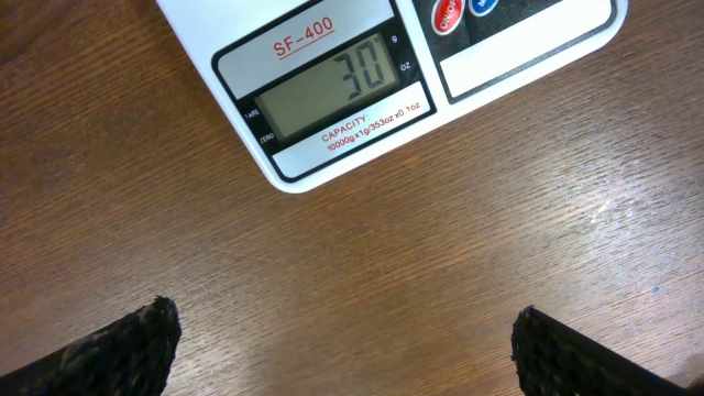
point x=675, y=243 distance from viewpoint (inches): 7.2
farther from lens, point x=385, y=249 or point x=251, y=29: point x=385, y=249
point x=35, y=118 depth from viewpoint (inches): 6.0
distance from camera to point x=611, y=108 (inches): 6.3
3D dist point x=611, y=108 to point x=385, y=249 (inches): 4.8
point x=274, y=237 z-depth (inches): 6.8
distance camera to point x=161, y=237 (inches): 6.8
